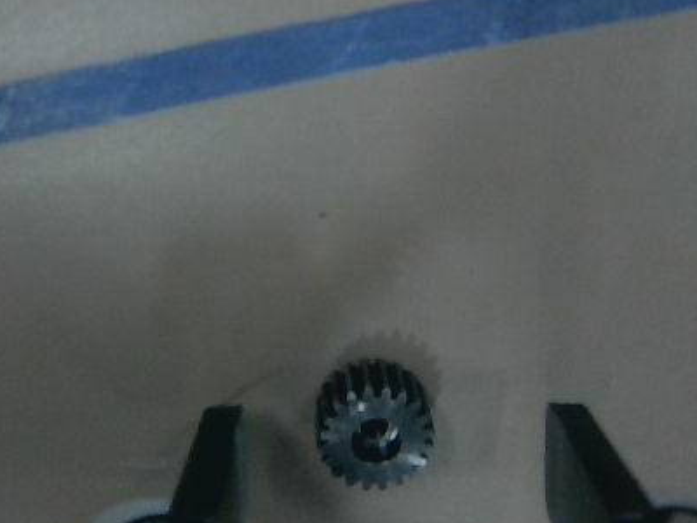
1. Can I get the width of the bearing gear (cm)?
2.2 cm
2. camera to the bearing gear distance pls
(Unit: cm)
15.2 cm
